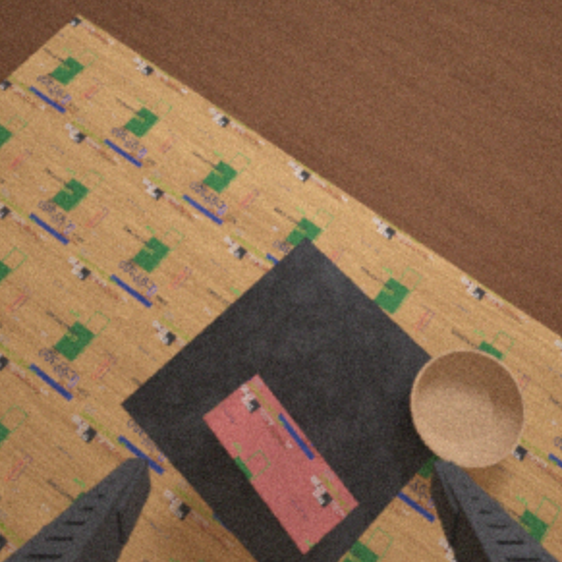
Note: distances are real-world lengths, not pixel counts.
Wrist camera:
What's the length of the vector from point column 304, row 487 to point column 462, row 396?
25.7 cm.
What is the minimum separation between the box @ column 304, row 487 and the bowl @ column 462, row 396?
10.7 cm.
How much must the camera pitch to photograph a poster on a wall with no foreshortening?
72 deg.
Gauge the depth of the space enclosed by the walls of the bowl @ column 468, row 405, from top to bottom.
3.9 cm.
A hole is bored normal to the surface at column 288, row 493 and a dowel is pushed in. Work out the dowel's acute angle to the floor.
90 deg.
